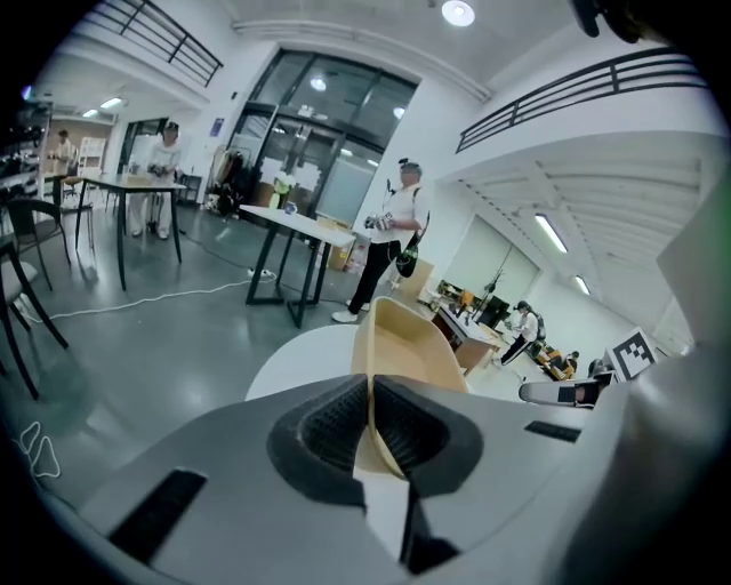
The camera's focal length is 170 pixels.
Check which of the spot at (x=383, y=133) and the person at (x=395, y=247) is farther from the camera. the spot at (x=383, y=133)
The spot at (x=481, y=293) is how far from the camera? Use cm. about 421.8 cm
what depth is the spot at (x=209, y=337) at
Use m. about 0.812 m
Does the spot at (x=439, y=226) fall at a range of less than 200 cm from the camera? no
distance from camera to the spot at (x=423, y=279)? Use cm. about 384.7 cm
